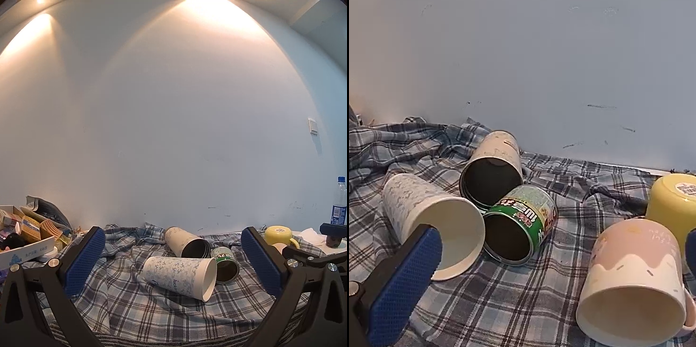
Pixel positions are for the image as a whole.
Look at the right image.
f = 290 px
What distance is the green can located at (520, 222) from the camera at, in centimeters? approx. 26.4cm
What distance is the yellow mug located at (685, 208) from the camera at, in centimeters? approx. 26.3cm
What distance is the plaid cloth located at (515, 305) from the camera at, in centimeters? approx. 23.4cm
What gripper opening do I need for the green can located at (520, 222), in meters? approx. 0.062m
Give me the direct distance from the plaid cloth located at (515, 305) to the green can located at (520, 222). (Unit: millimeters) approx. 80mm
